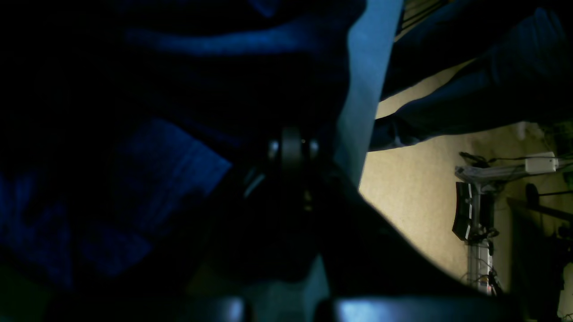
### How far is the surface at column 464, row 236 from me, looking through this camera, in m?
1.338 meters.

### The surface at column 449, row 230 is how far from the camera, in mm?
That's 1324 millimeters.

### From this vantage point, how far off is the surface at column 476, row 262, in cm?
The surface at column 476, row 262 sits about 136.5 centimeters away.

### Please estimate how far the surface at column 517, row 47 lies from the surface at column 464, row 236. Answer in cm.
I'd say 122.6 centimeters.

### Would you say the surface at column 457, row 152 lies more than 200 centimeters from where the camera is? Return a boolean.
False

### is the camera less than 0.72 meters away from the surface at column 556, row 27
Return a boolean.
True

